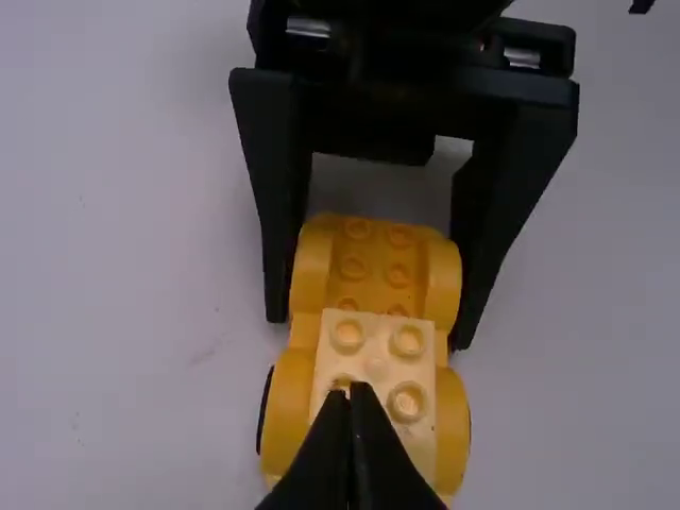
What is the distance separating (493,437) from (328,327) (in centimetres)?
7.4

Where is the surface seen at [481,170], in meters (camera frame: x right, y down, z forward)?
(0.045, -0.030, 0.140)

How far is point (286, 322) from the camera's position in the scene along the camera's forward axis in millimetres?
154

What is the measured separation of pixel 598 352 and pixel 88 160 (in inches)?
9.06

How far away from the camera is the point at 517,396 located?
0.15 m

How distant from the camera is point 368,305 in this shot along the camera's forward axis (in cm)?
13.9

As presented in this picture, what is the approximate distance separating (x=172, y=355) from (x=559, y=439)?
13.7cm

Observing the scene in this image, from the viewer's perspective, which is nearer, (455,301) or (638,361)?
(455,301)

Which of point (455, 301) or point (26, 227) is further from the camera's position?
point (26, 227)

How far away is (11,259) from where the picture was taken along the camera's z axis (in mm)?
156

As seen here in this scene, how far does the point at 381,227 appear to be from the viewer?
0.505ft

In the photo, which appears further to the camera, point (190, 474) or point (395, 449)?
point (190, 474)

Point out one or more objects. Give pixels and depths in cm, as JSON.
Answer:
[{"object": "pale yellow block", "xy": [385, 368], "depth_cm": 11.0}]

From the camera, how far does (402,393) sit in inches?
4.23

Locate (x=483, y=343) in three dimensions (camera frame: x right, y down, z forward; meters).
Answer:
(0.051, 0.032, 0.158)

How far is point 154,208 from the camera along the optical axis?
17.5cm

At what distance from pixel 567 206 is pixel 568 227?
0.043 feet

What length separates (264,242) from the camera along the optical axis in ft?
0.45
